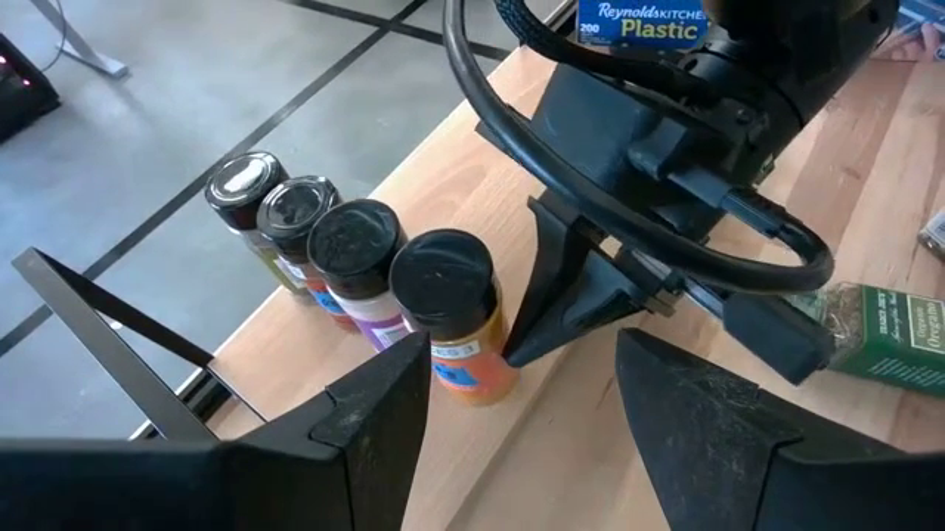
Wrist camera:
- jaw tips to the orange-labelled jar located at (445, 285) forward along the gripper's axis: 8.3 cm
